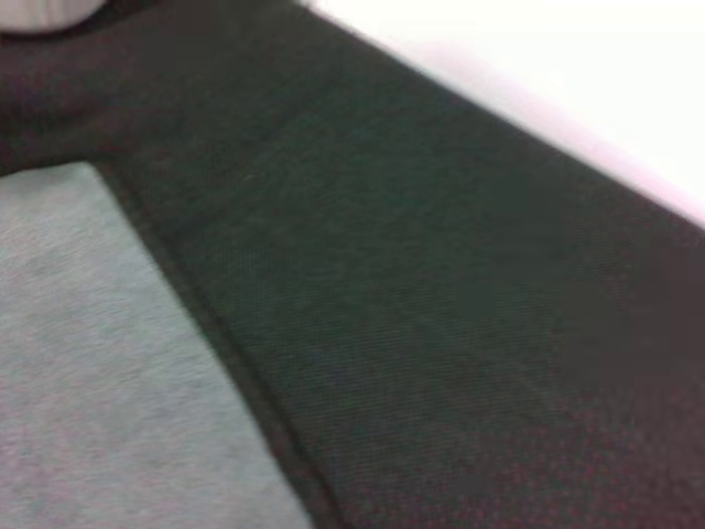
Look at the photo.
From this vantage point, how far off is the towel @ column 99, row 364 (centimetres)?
Approximately 29.2 centimetres.
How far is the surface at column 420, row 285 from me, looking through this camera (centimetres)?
Looks like 33.4 centimetres.
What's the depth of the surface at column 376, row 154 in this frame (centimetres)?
Roughly 40.0 centimetres.
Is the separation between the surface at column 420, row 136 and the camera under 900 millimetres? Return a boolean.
true
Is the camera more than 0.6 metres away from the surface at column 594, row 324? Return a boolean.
false
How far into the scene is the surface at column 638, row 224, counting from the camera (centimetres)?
Roughly 37.6 centimetres.
